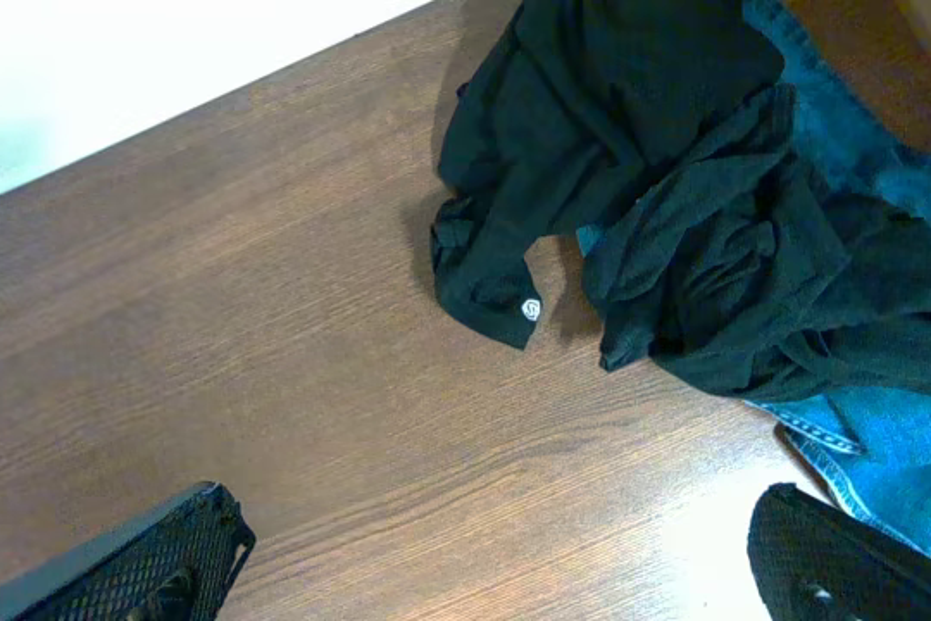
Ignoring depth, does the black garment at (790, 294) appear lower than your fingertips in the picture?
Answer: no
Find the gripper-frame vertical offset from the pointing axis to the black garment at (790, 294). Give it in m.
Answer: down 0.068 m
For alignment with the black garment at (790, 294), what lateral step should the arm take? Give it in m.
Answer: right 0.190 m
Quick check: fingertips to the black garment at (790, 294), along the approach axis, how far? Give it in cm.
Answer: 25.8 cm
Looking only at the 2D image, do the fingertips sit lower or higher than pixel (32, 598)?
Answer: higher
